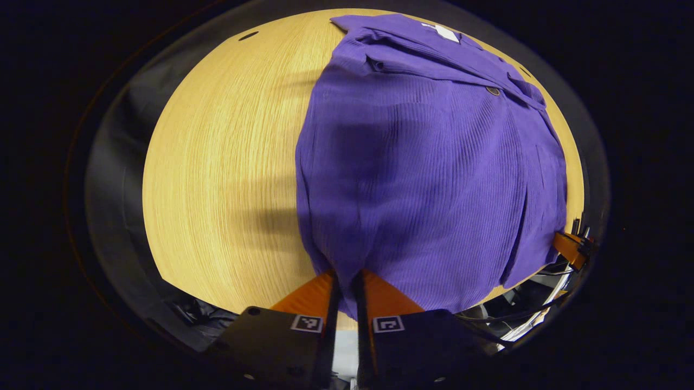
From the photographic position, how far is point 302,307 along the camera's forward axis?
0.079 meters

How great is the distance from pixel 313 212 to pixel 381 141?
0.281 ft

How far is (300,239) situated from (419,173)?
0.396 feet

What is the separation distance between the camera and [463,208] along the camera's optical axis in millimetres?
131

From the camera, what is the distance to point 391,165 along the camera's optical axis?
132 millimetres

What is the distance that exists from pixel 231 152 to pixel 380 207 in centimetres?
16.4

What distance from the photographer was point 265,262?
151 millimetres

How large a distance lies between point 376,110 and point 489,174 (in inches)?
5.19

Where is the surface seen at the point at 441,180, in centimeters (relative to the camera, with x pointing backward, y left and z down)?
(-12.8, -7.8, -1.7)

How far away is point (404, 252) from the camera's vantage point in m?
0.133

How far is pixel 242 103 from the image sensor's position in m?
0.149

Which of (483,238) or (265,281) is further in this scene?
(265,281)

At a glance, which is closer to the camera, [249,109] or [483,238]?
[483,238]

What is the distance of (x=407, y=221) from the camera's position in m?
0.131

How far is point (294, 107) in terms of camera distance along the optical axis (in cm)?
14.6

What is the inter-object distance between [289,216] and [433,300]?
17.2 cm

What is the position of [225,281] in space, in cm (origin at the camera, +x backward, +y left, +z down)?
(-15.5, 15.2, 11.9)

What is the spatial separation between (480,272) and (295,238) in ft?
0.631

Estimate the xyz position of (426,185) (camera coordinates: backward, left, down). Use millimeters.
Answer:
(-130, -65, -12)

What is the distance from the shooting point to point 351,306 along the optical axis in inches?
4.90
